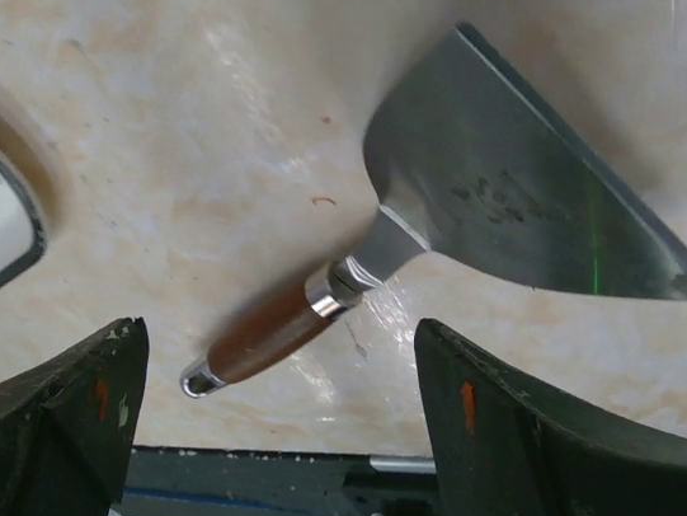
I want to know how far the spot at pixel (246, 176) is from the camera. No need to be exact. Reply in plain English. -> Relative to the camera, the spot at pixel (246, 176) sits at a depth of 0.19 m.
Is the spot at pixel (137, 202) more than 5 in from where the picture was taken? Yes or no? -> yes
